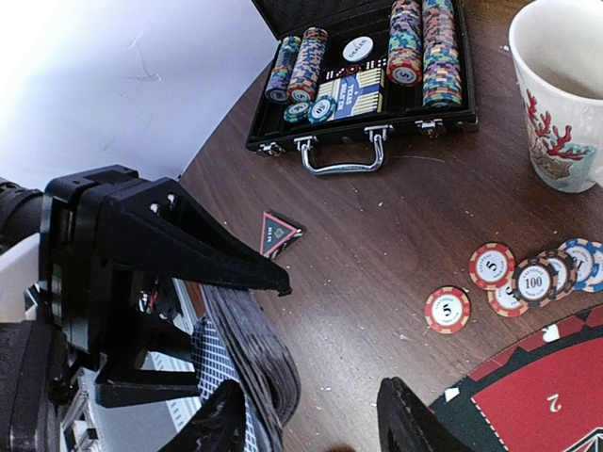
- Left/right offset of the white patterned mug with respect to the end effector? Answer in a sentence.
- Taken left-right from the claw, the white patterned mug is located 0.168 metres to the right.
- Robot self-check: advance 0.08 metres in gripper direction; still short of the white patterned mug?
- yes
